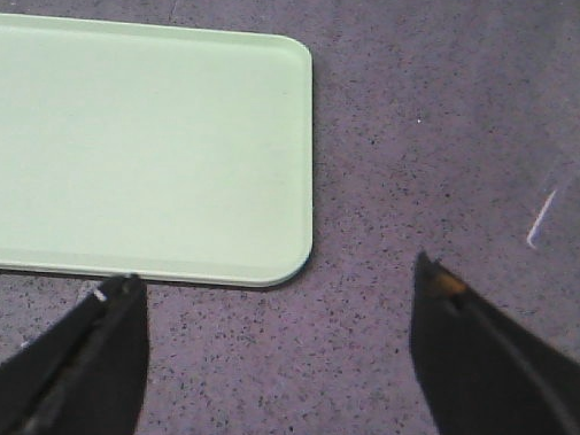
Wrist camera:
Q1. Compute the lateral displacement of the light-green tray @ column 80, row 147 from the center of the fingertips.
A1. Left by 13.8 centimeters.

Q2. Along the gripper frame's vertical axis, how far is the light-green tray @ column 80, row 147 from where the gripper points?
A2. Down by 6.6 centimeters.

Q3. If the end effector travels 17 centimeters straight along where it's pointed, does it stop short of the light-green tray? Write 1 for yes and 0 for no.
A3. 1

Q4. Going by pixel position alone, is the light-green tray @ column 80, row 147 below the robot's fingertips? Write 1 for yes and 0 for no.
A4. 0.

